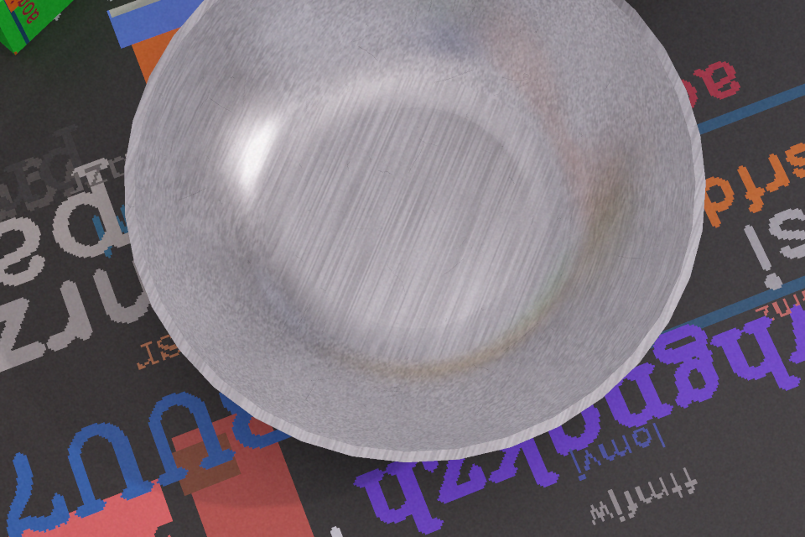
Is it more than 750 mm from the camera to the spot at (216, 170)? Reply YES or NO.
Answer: NO
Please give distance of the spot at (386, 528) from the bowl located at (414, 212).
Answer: 99 mm
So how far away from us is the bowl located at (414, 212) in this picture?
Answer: 538 mm
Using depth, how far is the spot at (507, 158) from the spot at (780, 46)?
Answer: 99 mm
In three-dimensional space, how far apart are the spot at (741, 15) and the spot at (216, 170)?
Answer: 181 mm
